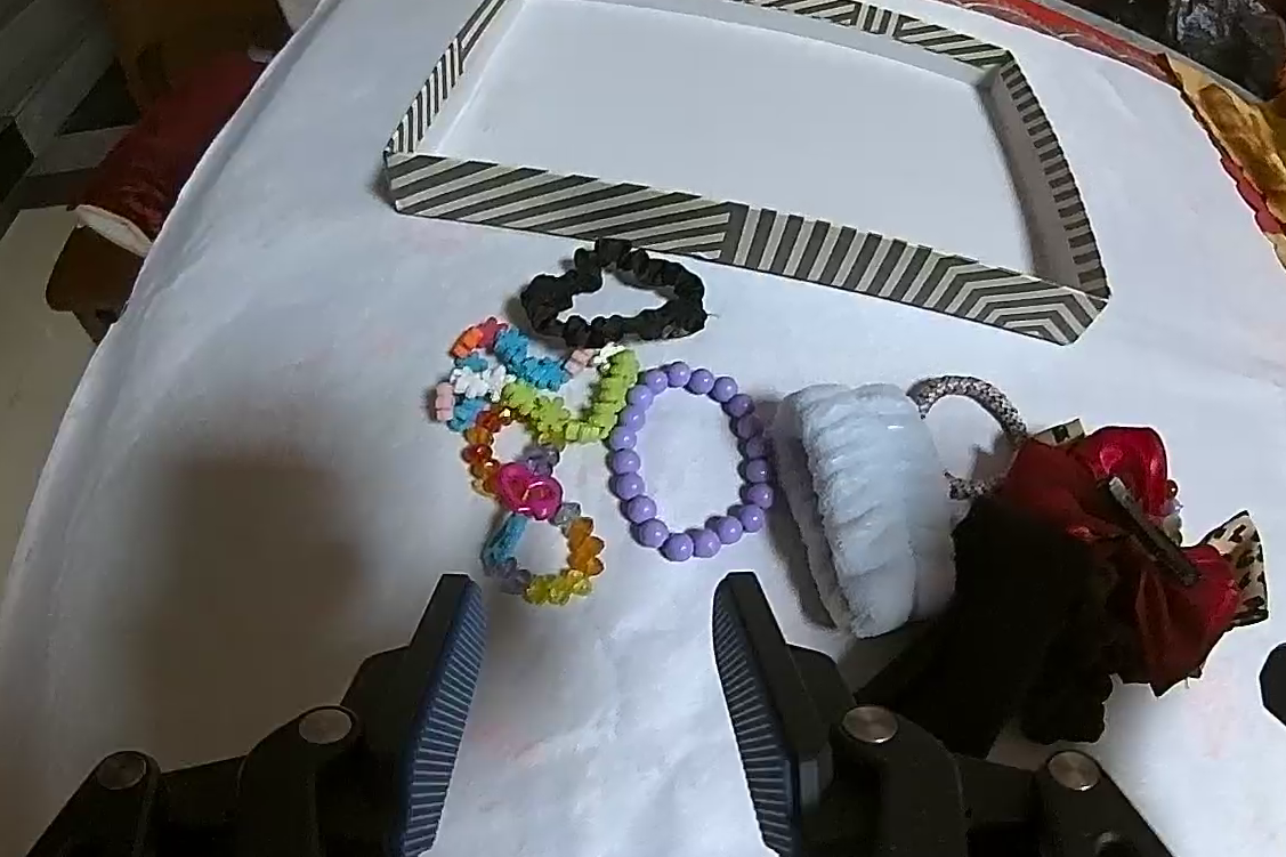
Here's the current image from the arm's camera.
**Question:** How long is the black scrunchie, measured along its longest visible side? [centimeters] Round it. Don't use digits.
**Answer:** Seven centimetres

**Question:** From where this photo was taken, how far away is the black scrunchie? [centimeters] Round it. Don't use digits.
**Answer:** Twenty-six centimetres

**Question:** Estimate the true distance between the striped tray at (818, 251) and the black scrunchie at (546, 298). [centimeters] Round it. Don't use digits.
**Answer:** Eleven centimetres

